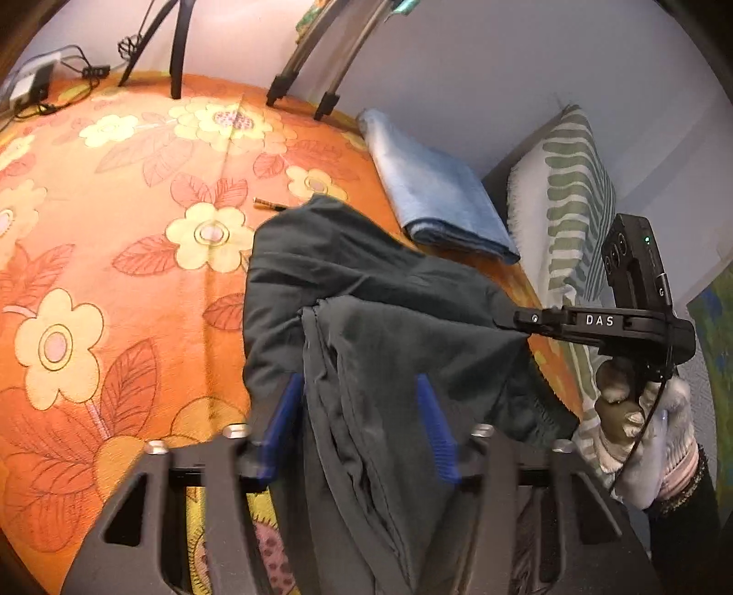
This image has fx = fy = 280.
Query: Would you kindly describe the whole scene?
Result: A dark grey garment lies on an orange cloth patterned with yellow flowers, with a folded light-blue cloth behind it. Gripper jaws with blue parts reach in from the bottom edge, and a gloved hand on the right holds a black device marked DAS. A green and white striped cushion rests against the wall.
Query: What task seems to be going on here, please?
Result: Folding clothes
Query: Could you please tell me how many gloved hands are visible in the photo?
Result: There is one gloved hand visible.
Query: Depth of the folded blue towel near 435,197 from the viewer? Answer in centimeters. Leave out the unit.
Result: 35.1
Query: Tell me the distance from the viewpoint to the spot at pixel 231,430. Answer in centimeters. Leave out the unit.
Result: 7.3
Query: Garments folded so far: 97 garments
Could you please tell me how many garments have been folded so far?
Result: So far, 97 garments have been folded.
